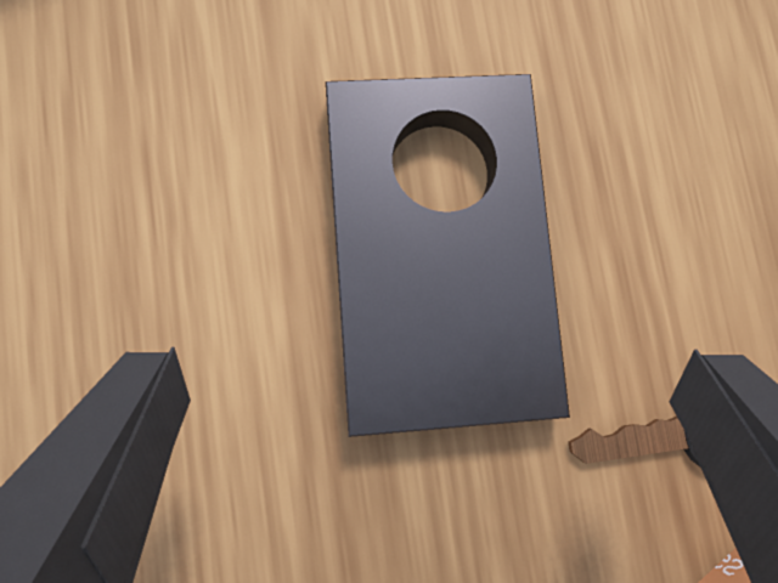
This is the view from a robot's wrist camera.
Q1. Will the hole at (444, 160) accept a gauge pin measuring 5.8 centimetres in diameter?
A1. no

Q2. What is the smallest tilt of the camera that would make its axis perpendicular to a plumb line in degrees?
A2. 82

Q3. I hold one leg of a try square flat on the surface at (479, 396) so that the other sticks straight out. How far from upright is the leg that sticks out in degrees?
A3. 0

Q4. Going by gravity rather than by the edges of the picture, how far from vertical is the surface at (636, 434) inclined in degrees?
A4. 90

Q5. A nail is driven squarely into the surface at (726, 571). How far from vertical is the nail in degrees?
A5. 90

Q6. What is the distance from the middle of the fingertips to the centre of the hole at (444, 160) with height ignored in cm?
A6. 5.4

